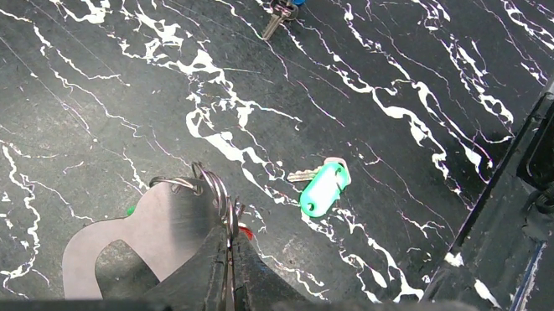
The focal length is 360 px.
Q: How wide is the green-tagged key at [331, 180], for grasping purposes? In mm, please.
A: A grasp on the green-tagged key at [331, 180] requires a jaw opening of about 25 mm.
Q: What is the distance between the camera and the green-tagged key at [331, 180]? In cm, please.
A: The camera sees the green-tagged key at [331, 180] at a depth of 26.9 cm.
